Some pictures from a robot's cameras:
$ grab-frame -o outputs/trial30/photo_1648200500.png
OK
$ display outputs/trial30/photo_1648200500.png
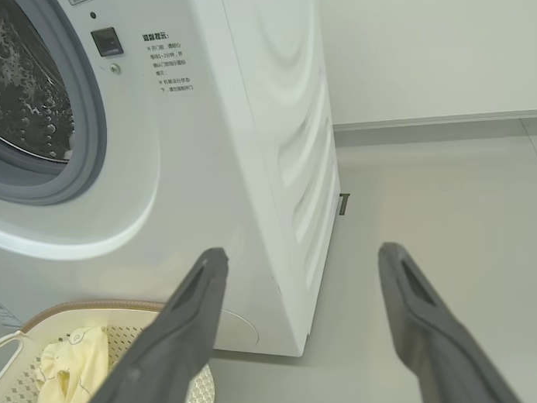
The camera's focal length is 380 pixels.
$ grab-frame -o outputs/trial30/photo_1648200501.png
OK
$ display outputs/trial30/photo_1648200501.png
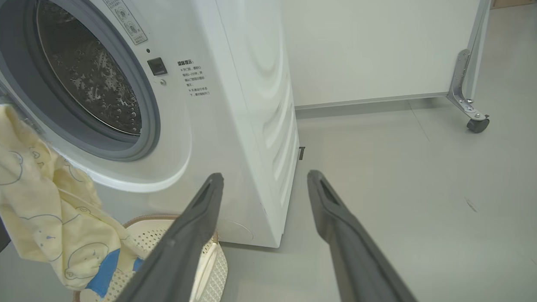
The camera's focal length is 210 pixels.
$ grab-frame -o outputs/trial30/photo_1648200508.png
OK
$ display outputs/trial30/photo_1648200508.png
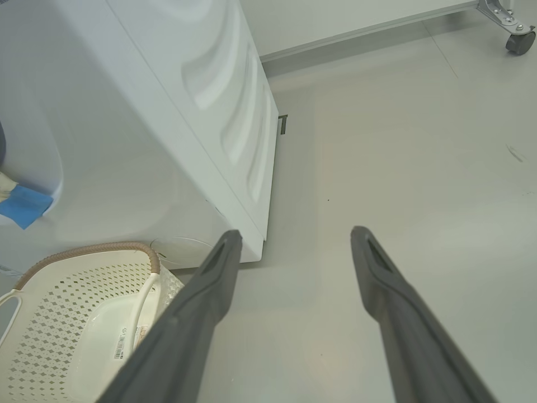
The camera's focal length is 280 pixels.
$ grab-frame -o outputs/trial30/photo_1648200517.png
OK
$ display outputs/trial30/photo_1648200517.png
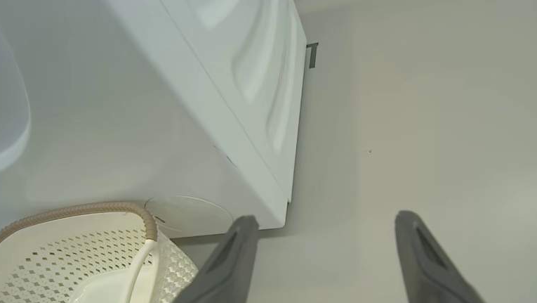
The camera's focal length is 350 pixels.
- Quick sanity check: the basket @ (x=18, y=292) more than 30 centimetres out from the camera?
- yes
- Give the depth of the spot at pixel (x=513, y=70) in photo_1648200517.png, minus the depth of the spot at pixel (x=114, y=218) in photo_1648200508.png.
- 10.1 centimetres
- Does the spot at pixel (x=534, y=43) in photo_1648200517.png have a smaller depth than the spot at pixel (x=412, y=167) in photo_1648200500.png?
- yes
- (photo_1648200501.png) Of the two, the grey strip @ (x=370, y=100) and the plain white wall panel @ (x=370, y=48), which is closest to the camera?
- the plain white wall panel
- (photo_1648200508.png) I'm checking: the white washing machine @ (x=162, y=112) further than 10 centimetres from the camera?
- yes
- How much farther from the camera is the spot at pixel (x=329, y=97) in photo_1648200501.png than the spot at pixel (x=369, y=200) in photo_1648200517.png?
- 36.1 centimetres
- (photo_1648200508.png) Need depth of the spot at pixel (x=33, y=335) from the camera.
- 45.9 centimetres
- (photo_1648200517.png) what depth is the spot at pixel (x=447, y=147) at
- 44.2 centimetres
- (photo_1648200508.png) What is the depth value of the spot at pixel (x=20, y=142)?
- 30.4 centimetres
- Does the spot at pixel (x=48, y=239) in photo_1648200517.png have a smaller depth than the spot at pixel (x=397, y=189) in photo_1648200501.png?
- yes
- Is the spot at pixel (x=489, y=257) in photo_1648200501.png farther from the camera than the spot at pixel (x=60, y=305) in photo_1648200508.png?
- no
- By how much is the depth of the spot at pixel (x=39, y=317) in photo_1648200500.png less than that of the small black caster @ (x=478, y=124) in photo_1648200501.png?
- 9.3 centimetres
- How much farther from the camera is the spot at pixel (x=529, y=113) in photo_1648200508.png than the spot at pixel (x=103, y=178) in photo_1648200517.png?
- 7.1 centimetres
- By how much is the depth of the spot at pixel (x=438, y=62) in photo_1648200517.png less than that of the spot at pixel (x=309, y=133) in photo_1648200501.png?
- 31.5 centimetres
